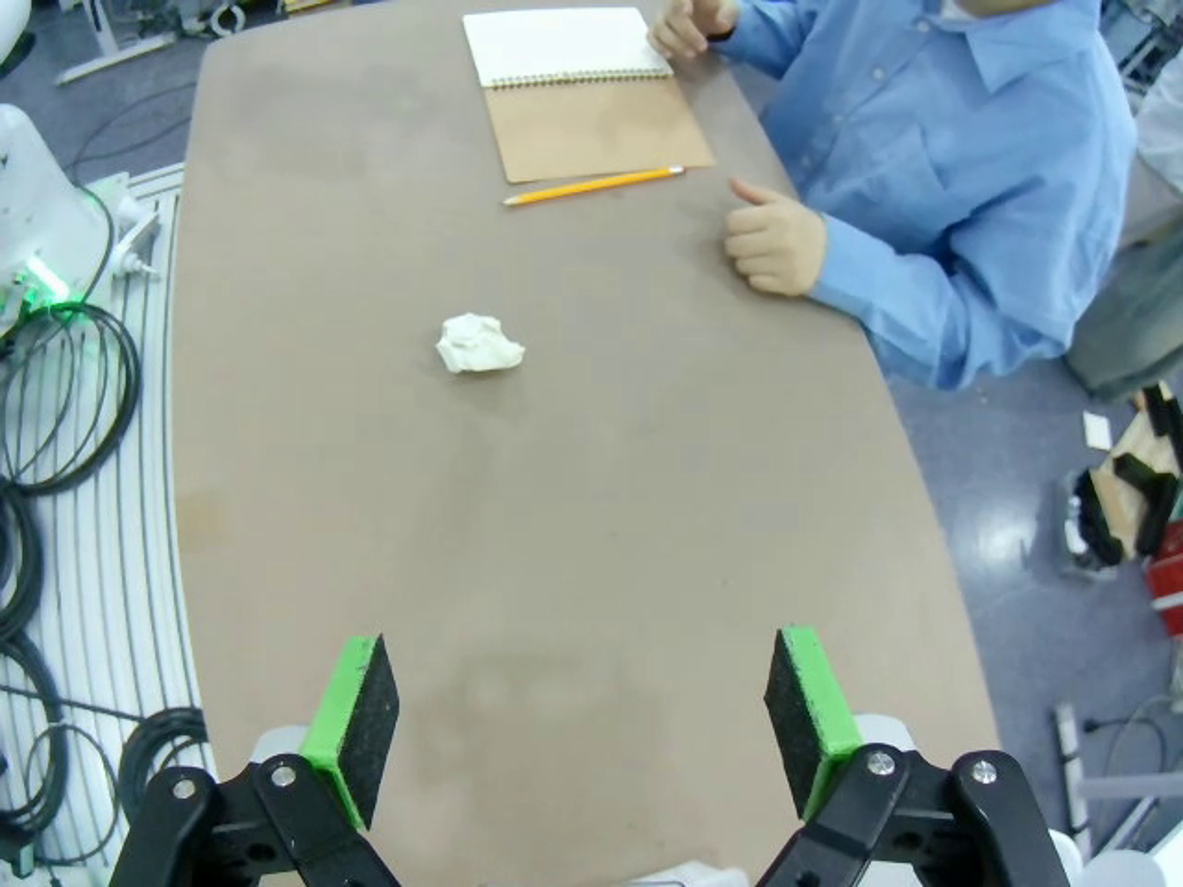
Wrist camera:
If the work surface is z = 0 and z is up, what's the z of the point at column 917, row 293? 42 millimetres.
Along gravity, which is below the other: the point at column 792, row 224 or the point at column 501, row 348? The point at column 501, row 348.
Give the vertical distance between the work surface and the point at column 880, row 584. 0 millimetres.
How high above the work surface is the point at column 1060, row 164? 191 millimetres.
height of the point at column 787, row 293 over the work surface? 18 millimetres.
